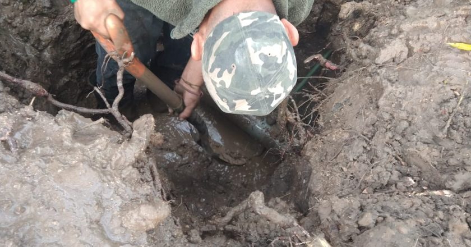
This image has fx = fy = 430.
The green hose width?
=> 0.6 inches
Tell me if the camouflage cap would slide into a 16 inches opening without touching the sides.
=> Yes
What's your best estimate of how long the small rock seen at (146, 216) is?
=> 3.6 inches
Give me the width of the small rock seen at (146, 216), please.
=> 1.9 inches
